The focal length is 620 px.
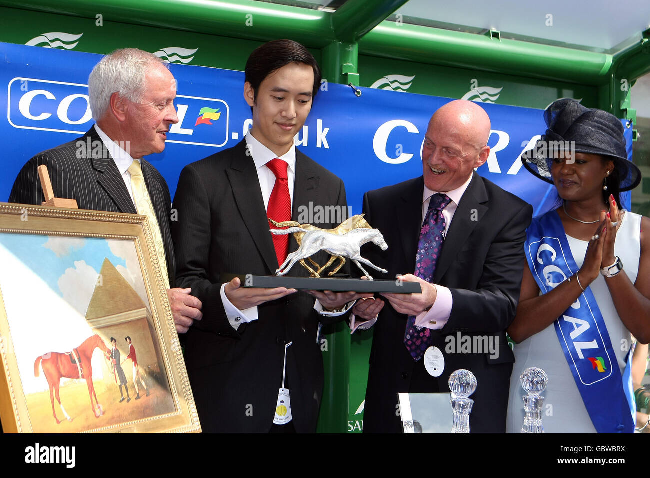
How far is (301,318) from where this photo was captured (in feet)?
7.62

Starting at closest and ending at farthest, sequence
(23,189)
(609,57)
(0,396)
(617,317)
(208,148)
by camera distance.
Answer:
1. (0,396)
2. (23,189)
3. (617,317)
4. (208,148)
5. (609,57)

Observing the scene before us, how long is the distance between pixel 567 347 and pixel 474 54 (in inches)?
82.7

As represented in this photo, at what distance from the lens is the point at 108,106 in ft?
6.93

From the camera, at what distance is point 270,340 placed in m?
2.25

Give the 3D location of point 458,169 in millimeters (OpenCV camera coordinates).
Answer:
(533, -276, 2475)

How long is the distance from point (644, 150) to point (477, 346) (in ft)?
8.96

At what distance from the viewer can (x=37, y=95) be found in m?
2.91

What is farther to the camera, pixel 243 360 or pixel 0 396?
pixel 243 360

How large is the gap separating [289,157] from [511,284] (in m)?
1.01

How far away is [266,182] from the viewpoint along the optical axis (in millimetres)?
2402

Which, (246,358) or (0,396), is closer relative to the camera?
(0,396)

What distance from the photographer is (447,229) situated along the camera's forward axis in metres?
2.46

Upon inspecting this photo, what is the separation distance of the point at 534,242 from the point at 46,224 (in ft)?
6.22

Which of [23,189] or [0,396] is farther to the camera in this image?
[23,189]

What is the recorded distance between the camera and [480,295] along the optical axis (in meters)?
2.26

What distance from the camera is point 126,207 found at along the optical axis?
6.57ft

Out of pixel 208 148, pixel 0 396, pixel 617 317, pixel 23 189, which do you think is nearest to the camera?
pixel 0 396

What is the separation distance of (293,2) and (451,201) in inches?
65.5

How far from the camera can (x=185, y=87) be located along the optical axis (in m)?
3.17

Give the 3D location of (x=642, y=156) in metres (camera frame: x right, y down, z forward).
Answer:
(2.20, -0.57, 4.30)

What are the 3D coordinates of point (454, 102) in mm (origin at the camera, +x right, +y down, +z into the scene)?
(531, -562, 2551)

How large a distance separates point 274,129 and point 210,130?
94 centimetres
